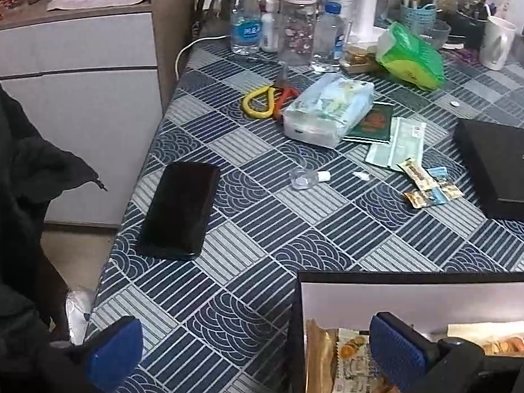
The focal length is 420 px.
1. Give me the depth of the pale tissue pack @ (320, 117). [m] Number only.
0.597
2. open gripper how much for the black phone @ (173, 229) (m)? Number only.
0.079
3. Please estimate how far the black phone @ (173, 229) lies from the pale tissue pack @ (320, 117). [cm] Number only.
26.8
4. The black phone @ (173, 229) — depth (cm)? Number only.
50.8
